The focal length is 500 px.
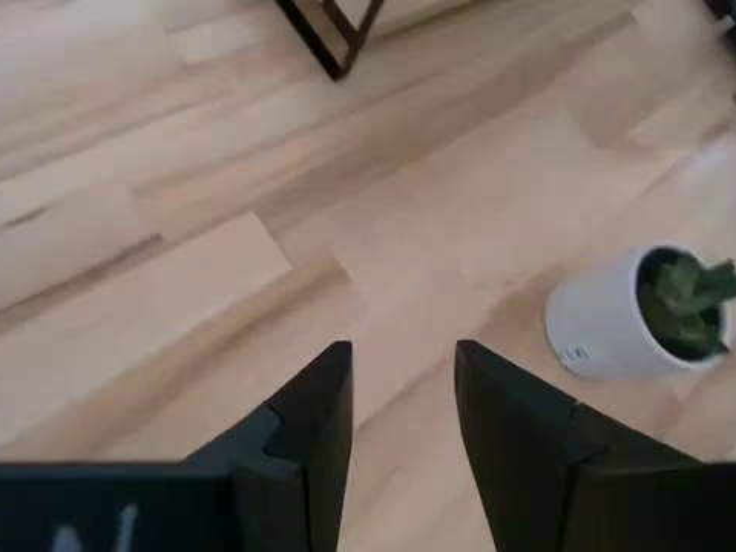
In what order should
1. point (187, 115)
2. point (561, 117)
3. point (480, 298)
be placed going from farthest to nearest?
point (561, 117), point (480, 298), point (187, 115)

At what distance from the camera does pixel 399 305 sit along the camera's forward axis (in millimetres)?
300

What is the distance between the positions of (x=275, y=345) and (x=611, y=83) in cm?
36.6

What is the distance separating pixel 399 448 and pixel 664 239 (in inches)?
11.01

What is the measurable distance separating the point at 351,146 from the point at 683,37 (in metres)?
0.390

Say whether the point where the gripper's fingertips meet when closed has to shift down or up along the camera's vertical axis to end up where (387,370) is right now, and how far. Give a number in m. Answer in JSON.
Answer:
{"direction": "down", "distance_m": 0.034}

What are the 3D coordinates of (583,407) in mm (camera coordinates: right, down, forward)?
(32, 20, 74)

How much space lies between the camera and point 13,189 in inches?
9.64

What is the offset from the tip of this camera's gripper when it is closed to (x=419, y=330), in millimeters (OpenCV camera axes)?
(22, 13, 190)

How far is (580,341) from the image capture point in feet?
1.013

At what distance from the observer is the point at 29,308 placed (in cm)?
23.3

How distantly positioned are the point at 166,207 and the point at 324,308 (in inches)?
4.04

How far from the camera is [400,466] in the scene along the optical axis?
0.272 metres

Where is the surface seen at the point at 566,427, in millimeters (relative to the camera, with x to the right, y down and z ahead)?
(27, 21, 67)

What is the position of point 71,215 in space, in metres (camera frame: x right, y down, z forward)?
(-0.152, -0.031, 0.251)

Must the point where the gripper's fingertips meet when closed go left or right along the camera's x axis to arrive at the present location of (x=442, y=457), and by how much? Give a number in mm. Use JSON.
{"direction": "right", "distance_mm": 34}

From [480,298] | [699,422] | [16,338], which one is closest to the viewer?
[16,338]

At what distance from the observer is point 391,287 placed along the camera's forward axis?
0.989ft

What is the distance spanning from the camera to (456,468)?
28.3 centimetres

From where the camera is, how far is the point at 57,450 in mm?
221

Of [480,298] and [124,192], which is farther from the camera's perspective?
[480,298]

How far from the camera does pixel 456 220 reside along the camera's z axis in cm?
33.2

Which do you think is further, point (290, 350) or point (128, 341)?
point (290, 350)

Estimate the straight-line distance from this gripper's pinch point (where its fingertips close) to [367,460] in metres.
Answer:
0.177

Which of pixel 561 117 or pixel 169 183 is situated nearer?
pixel 169 183

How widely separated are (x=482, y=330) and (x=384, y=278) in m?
0.072

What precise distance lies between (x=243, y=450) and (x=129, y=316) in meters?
0.214
